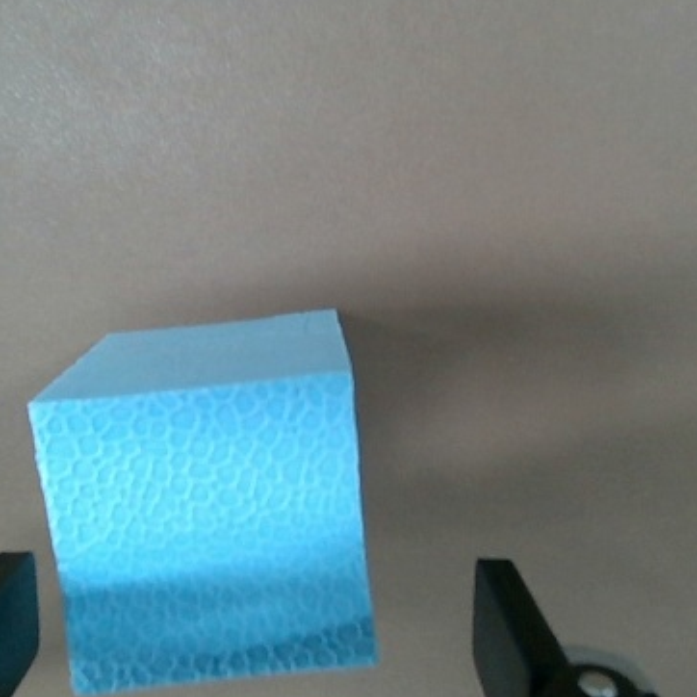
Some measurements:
1. Specify the displacement of the fingertips to the light blue block, resolved along the gripper's left-right, up-down and forward-back axes. Measure in cm.
left by 0.9 cm, up by 3.8 cm, back by 3.0 cm
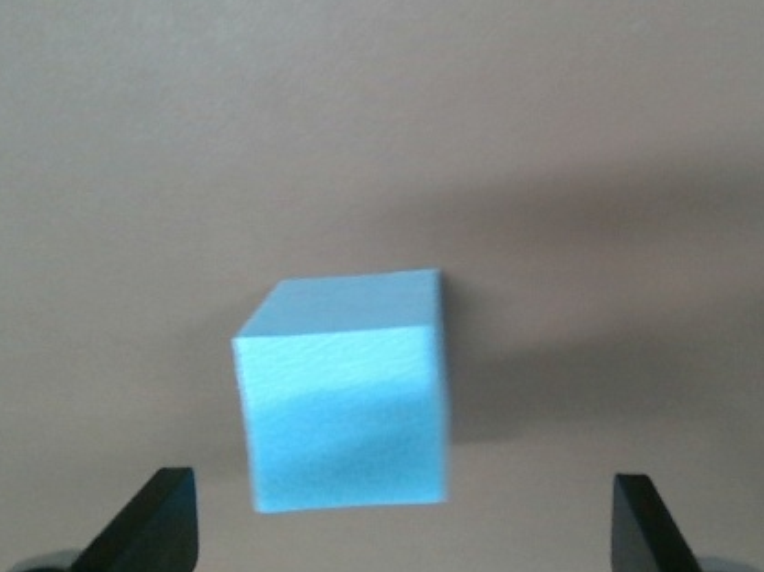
2. Specify the displacement of the fingertips to the blue block, resolved along the gripper's left-right, up-down and forward-back axes. Measure in cm.
left by 2.2 cm, up by 2.0 cm, forward by 3.9 cm
